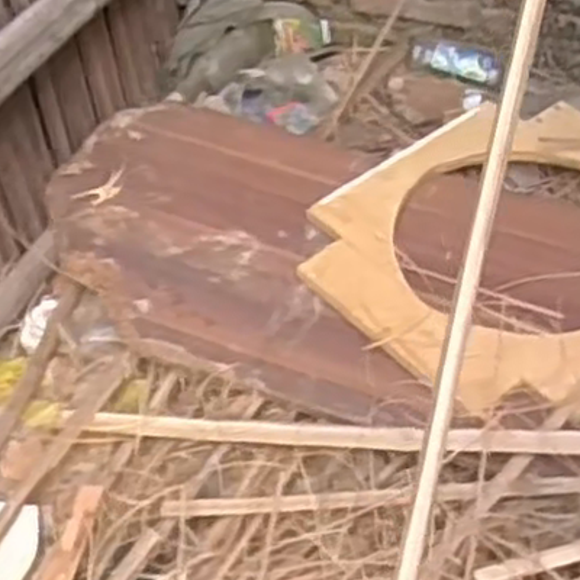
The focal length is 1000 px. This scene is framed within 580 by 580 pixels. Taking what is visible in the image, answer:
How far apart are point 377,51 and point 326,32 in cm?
13.7

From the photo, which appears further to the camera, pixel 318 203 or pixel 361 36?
pixel 361 36

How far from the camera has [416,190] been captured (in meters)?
1.321

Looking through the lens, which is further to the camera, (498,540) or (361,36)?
(361,36)

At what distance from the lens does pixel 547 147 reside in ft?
4.544

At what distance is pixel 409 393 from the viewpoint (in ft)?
3.639

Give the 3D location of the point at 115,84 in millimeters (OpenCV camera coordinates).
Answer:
(-260, -307, 1502)

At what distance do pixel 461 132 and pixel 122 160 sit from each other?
1.556 feet

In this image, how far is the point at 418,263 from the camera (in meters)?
1.252

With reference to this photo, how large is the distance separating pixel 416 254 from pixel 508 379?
0.814 feet

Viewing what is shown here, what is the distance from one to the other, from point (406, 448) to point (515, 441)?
125 mm

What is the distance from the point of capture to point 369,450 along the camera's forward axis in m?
1.062

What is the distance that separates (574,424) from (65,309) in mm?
631

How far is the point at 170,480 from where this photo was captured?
42.21 inches

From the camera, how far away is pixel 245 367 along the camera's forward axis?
113.8cm

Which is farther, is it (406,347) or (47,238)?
(47,238)

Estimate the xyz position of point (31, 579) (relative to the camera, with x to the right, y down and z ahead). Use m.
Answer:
(-0.258, 0.290, 1.036)

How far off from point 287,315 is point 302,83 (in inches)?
18.96

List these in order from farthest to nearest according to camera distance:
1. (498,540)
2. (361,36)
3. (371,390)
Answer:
(361,36), (371,390), (498,540)

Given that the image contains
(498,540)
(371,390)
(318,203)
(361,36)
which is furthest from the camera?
(361,36)

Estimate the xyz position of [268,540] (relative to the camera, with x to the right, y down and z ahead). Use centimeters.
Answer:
(-1.9, 24.3, 98.9)

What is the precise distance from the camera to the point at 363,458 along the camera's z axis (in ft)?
3.464

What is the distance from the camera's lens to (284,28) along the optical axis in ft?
5.381
